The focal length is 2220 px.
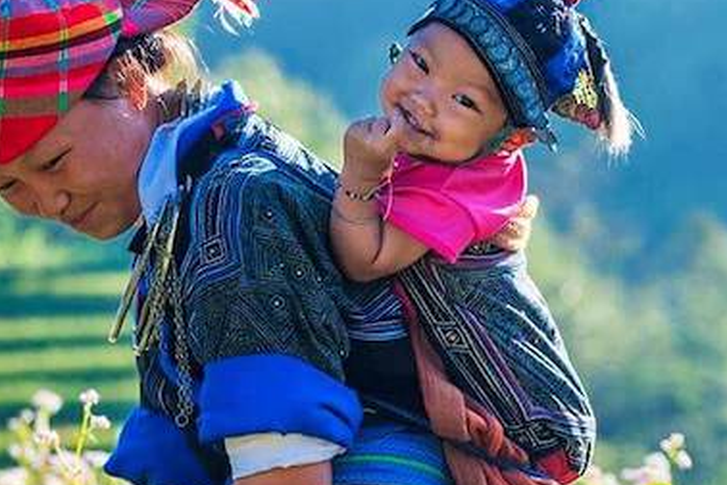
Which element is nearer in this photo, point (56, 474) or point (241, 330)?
point (241, 330)

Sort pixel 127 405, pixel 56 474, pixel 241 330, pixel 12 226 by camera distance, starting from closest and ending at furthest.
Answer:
pixel 241 330
pixel 56 474
pixel 127 405
pixel 12 226

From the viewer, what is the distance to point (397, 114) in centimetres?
303

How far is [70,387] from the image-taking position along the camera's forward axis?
33725 millimetres

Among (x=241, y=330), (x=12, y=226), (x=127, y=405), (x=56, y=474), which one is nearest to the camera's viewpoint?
(x=241, y=330)

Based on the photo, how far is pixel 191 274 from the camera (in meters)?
3.09

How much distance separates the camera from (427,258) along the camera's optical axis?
3.15 m

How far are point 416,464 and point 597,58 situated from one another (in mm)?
636

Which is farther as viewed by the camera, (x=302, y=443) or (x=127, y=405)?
(x=127, y=405)

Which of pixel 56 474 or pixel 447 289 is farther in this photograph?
pixel 56 474

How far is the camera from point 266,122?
3.32 metres

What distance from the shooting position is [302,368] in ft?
9.85

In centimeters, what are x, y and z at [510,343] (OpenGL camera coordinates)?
(21, -14, -318)

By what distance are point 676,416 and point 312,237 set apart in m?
64.5

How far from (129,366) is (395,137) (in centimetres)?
3438

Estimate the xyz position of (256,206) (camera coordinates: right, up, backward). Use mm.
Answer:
(-147, 49, -3061)

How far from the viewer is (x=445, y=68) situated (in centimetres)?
307

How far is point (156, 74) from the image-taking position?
341cm

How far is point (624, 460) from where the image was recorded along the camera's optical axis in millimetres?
50053

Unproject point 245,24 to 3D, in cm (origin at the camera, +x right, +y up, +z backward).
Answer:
(-19, 34, -353)

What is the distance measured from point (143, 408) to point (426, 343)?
49 cm

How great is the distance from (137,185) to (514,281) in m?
0.58

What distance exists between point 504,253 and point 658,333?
67.5 meters
